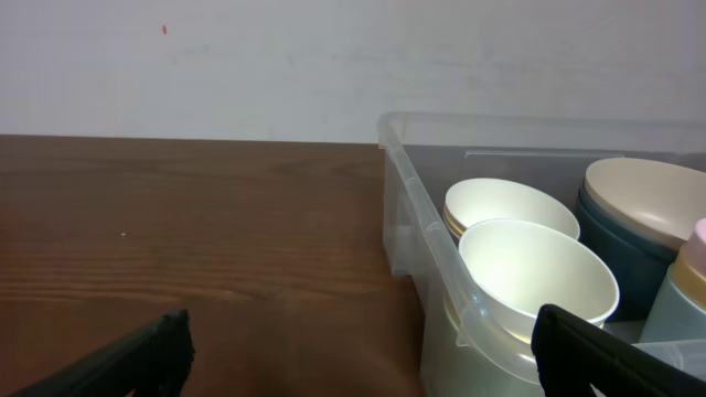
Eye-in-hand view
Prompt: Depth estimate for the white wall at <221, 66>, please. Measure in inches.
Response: 21.1 inches

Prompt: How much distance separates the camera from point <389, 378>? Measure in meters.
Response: 0.261 meters

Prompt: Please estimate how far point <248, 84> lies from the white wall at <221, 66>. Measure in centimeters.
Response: 4.6 centimeters

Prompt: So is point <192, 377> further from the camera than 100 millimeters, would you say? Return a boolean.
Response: true

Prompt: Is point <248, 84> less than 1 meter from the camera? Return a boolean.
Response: true

